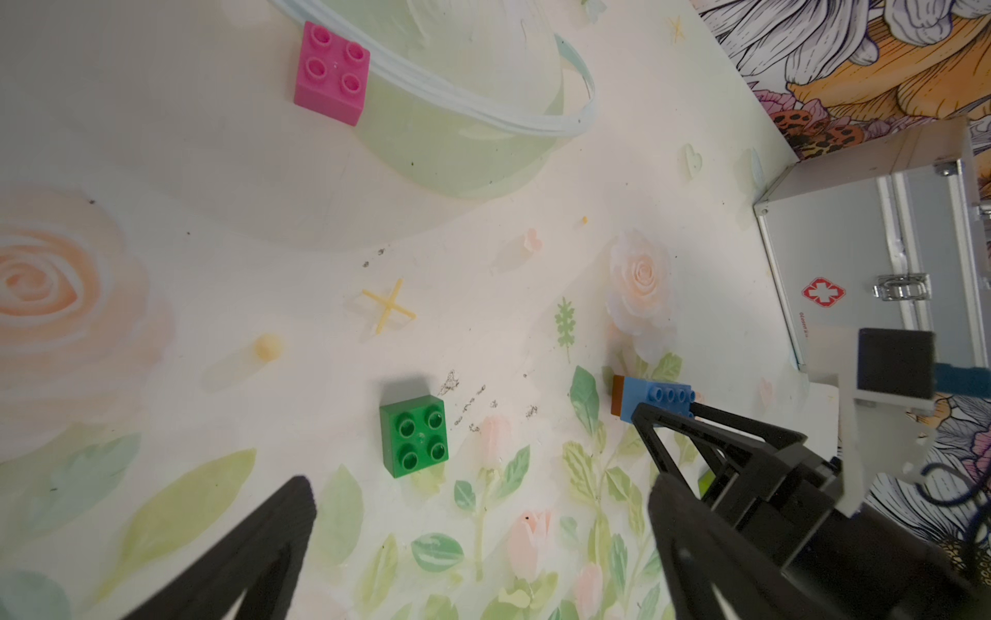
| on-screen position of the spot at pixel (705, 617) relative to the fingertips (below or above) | Below. |
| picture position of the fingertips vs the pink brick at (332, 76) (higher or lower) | Lower. |
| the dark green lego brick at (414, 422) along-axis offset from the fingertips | 2.9 in. |
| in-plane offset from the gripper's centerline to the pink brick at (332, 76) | 3.0 in to the left, then 4.1 in up. |
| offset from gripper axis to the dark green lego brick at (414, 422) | 1.5 in to the left, then 1.9 in down. |
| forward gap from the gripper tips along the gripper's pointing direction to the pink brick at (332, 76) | 5.5 in. |
